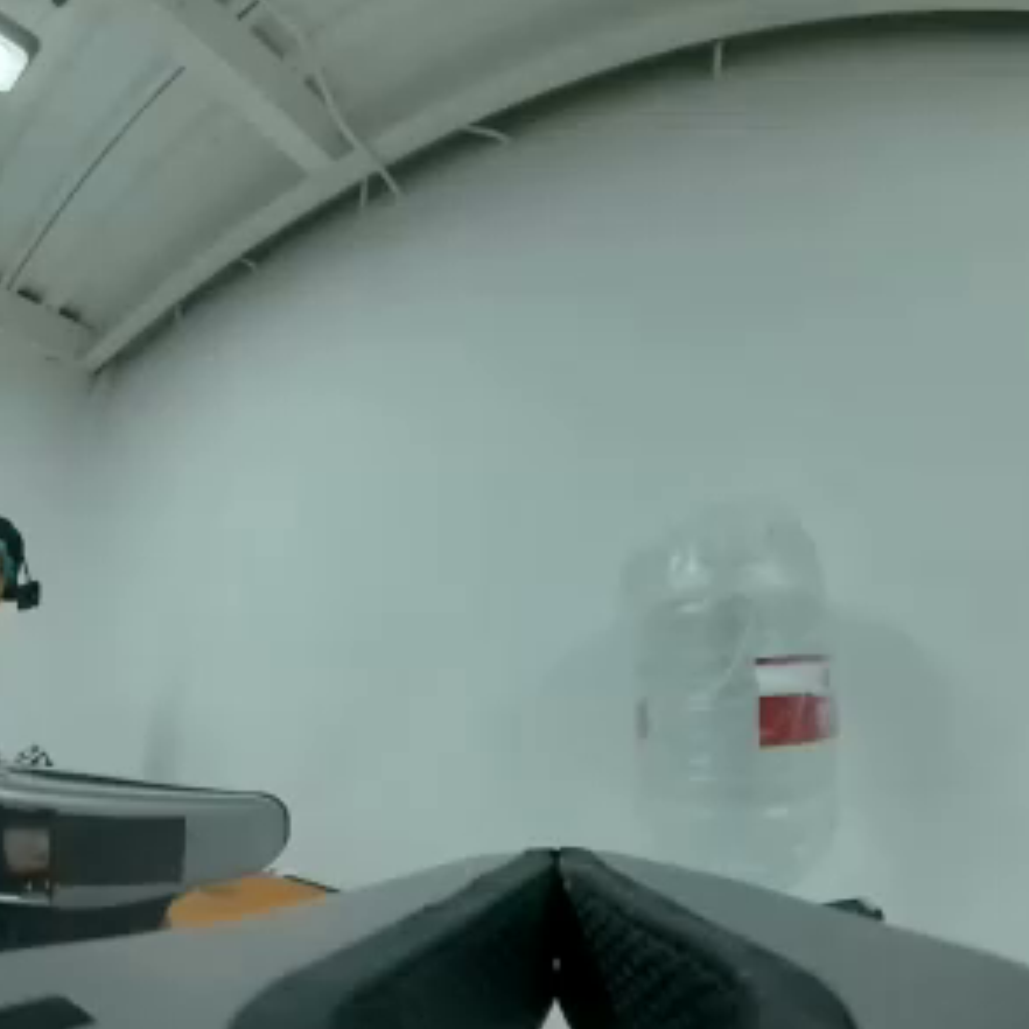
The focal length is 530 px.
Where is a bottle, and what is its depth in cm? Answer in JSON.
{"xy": [729, 600], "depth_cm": 59.3}
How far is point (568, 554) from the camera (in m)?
0.963
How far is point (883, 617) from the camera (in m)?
0.751
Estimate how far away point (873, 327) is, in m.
0.830
